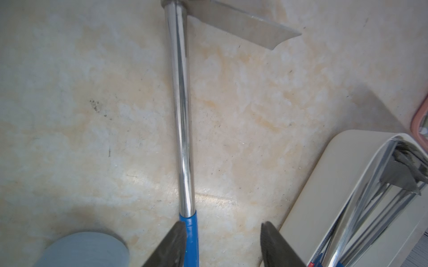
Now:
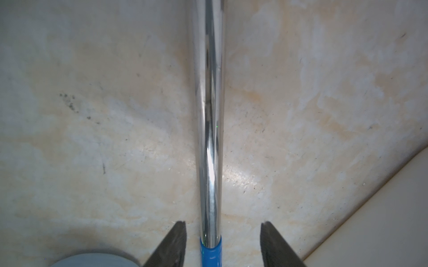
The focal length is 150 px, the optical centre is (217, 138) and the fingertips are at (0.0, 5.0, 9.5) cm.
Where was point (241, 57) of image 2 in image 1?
[200, 81]
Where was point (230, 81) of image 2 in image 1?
[195, 94]
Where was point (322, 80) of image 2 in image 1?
[251, 94]
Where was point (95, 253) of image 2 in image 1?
[90, 232]
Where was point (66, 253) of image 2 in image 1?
[64, 234]
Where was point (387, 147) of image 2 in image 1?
[306, 139]
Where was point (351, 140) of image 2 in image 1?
[280, 133]
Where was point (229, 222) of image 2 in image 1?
[202, 201]
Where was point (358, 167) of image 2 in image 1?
[291, 154]
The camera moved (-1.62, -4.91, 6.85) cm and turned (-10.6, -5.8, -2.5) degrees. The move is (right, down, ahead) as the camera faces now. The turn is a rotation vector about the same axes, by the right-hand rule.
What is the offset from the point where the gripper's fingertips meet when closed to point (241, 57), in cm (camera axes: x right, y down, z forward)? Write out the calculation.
Match in image 1: (200, 81)
Lens distortion: small
Without the rotation = (200, 81) rotated by (10.6, 5.8, 2.5) degrees = (218, 46)
Parallax in x = 218 − 241 = -23 px
Pixels from centre = 218 − 217 = 1 px
Depth = (focal length × move right − pixels from centre × move ahead) ÷ parallax = (150 × (-1.62) − 1 × 6.85) ÷ (-23) = (-243 − 6.85) ÷ (-23) = -249.85 ÷ (-23) = 10.9 cm
Right of the camera ≈ 1.7 cm
Down from the camera ≈ -5.6 cm
From the fingertips = (right, down, depth) − fingertips = (1.7, -5.6, 10.9) − (0.0, 5.0, 9.5) = (1.7, -10.6, 1.4) cm
Would the fingertips close on that exact spot? no
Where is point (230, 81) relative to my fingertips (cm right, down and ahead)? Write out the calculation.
Match in image 1: (195, 94)
Lens distortion: small
Without the rotation = (195, 94) rotated by (10.6, 5.8, 2.5) degrees = (212, 62)
Parallax in y = 62 − 81 = -19 px
Pixels from centre = 62 − 138 = -76 px
Depth = (focal length × move down − pixels from centre × move ahead) ÷ parallax = (150 × (-4.91) − (-76) × 6.85) ÷ (-19) = (-736.5 − (-520.6)) ÷ (-19) = -215.9 ÷ (-19) = 11.4 cm
Right of the camera ≈ 1.0 cm
Down from the camera ≈ -4.1 cm
From the fingertips = (right, down, depth) − fingertips = (1.0, -4.1, 11.4) − (0.0, 5.0, 9.5) = (1.0, -9.1, 1.9) cm
Would the fingertips close on that exact spot? no
